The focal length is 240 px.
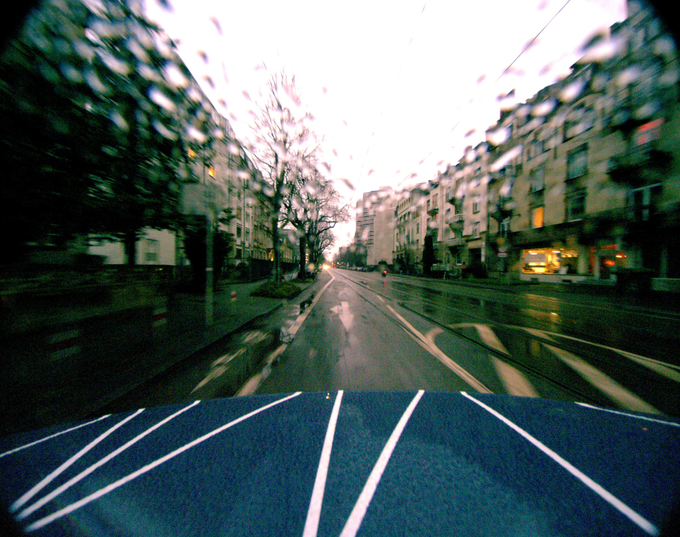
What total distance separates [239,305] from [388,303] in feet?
20.1

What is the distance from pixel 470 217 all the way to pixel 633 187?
56.3 feet

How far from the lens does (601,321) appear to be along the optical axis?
7.43 metres

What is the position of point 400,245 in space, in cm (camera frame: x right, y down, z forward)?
(1553, -685, 6249)

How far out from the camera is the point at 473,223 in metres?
32.2

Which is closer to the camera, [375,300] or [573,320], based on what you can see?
[573,320]

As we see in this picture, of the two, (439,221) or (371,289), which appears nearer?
(371,289)

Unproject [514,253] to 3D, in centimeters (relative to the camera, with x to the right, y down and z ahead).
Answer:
(1827, -183, 2514)

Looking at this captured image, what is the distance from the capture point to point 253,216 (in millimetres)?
40049

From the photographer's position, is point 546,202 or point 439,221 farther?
point 439,221

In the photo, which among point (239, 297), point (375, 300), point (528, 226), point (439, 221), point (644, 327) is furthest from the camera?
point (439, 221)

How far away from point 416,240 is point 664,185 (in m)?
38.3

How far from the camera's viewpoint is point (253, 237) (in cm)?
4042

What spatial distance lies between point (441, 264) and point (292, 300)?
3486 cm

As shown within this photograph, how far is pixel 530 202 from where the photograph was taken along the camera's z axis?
2323cm

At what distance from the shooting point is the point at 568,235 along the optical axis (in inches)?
773

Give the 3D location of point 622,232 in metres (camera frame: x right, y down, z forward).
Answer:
(18.64, -2.57, 15.81)

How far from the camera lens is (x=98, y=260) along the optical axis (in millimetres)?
9930

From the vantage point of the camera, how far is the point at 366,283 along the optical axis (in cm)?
2220

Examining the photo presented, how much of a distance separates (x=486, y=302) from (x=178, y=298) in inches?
555

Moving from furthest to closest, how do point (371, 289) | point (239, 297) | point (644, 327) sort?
point (371, 289) → point (239, 297) → point (644, 327)

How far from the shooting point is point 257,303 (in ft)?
34.6

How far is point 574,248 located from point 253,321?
25582 millimetres
